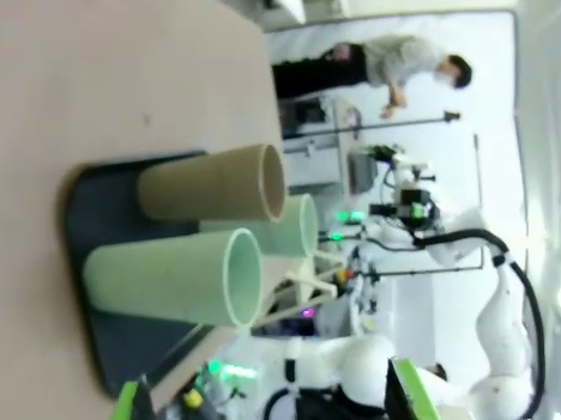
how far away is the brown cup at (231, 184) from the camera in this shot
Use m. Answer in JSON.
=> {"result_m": 0.436}
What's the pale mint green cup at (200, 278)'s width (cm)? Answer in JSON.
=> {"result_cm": 7.1}
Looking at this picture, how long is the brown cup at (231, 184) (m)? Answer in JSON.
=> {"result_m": 0.169}
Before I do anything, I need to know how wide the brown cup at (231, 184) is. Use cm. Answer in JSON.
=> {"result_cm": 6.8}
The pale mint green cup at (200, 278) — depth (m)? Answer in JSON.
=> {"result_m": 0.347}
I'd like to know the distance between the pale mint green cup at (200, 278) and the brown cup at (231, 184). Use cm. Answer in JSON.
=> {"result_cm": 12.3}
